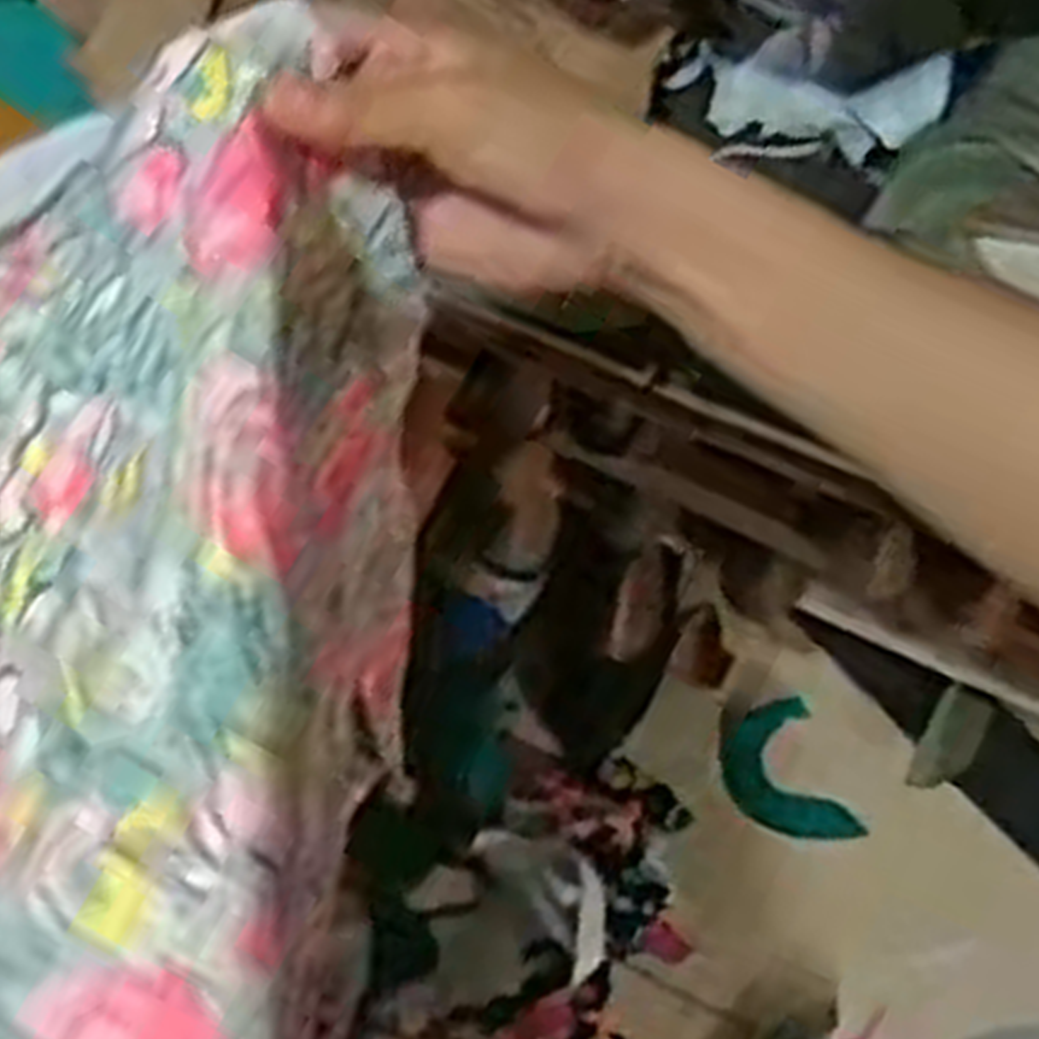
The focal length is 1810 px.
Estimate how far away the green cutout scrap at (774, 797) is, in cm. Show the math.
Opposite edges: (757, 704), (826, 843)
Real span ≈ 11.3 cm
Span in the image = √((826 - 757)² + (843 - 704)²) = 155 px
Distance from the camera = focal length · real span / span in the image = 1810 · 11.3 / 155 = 132.0 cm
